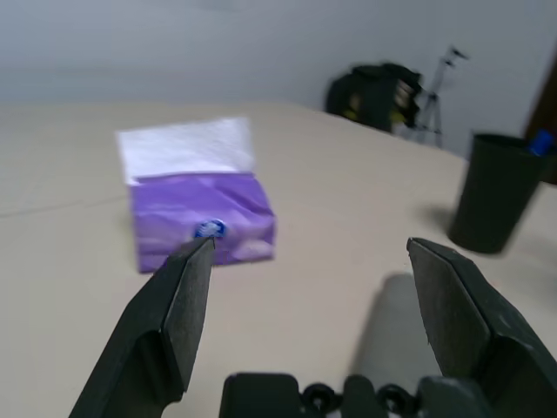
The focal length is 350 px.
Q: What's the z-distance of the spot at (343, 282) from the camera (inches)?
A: 11.7
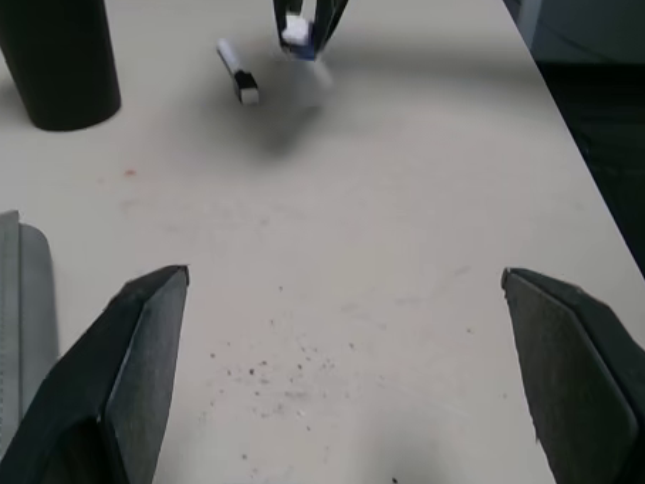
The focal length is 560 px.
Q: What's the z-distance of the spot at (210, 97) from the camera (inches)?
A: 14.6
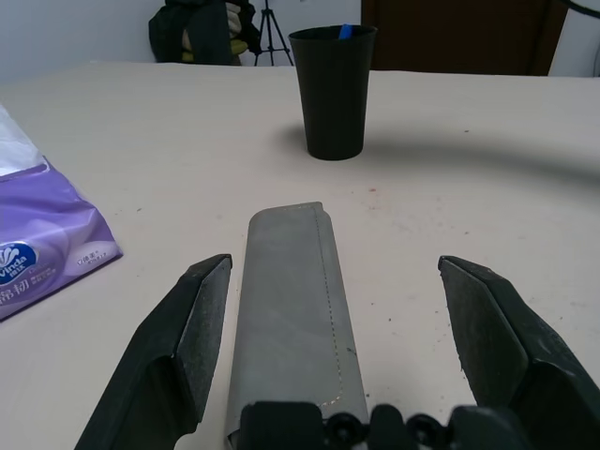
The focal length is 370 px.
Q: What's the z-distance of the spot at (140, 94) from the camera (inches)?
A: 26.3
